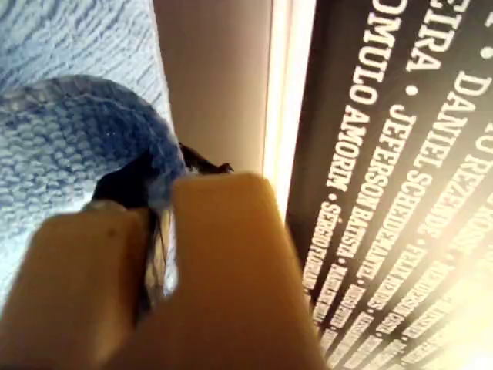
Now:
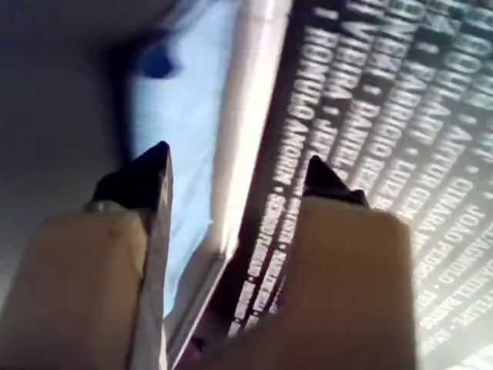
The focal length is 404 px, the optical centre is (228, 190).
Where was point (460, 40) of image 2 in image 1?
out of view
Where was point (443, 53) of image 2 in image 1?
out of view
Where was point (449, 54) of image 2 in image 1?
out of view
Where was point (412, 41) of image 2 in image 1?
out of view
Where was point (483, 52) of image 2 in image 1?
out of view
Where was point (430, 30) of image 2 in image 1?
out of view
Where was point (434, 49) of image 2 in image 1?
out of view
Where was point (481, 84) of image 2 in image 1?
out of view
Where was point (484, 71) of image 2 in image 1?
out of view
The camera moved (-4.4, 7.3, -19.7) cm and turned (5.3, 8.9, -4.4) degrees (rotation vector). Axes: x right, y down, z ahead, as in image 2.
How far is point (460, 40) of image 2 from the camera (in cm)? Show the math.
Same point in image 1: out of view, so can't triangulate
Depth by eye ≈ 47.8 cm
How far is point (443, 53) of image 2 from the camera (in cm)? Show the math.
Same point in image 1: out of view, so can't triangulate
Depth by eye ≈ 49.5 cm
